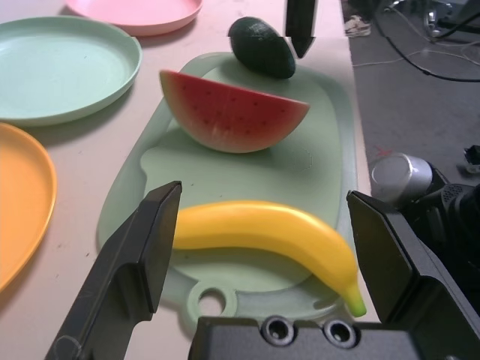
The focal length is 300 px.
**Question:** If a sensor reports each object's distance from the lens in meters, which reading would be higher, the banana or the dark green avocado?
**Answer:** The dark green avocado

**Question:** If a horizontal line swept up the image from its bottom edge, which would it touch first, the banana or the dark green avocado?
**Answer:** The banana

